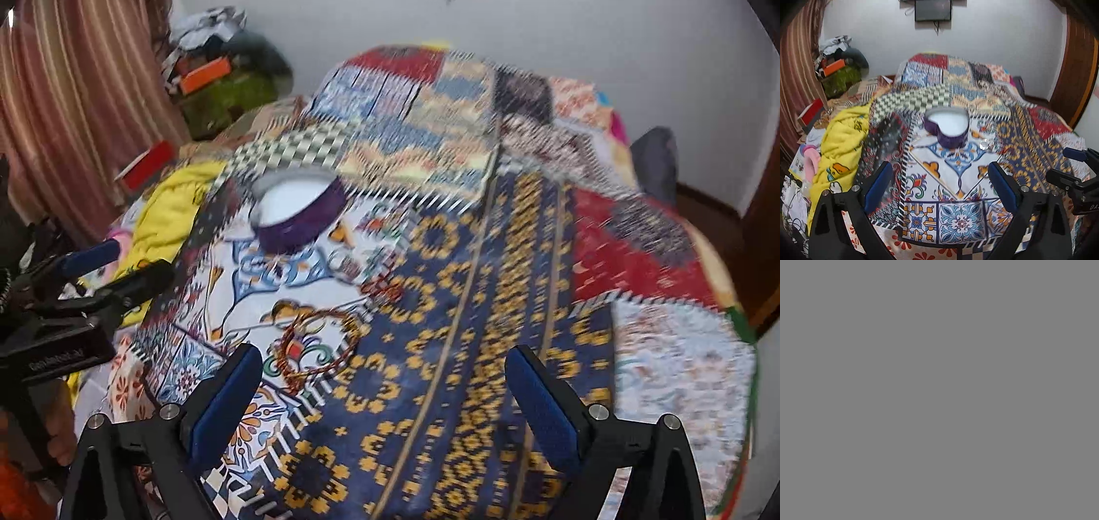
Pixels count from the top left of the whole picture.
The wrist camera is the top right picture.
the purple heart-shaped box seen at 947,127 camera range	24.6 centimetres
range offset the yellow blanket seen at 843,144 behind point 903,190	11.8 centimetres
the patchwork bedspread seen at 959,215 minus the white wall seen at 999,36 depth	-91.5 centimetres
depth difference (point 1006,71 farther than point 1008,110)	42.4 centimetres
